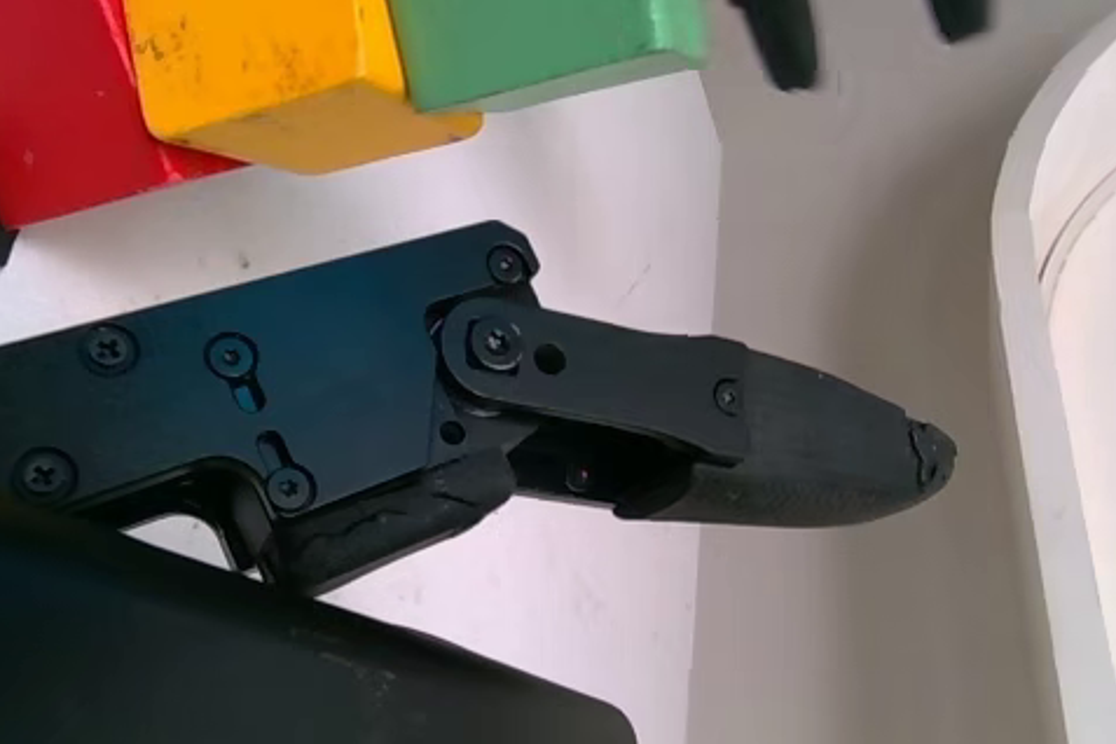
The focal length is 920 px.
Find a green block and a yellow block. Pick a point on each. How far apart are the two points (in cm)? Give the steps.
Green block: at (515, 12), depth ≈ 15.7 cm
Yellow block: at (260, 24), depth ≈ 15.9 cm
Offset across the image ≈ 4.5 cm
Depth offset = 15.9 - 15.7 = 0.2 cm
Distance = √(offset across the image² + depth offset²) = √(4.5² + 0.2²) = 4.5 cm
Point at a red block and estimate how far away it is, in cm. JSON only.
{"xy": [15, 8], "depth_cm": 17.2}
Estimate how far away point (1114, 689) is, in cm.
57.8
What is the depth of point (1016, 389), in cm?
71.8
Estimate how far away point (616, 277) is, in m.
0.63
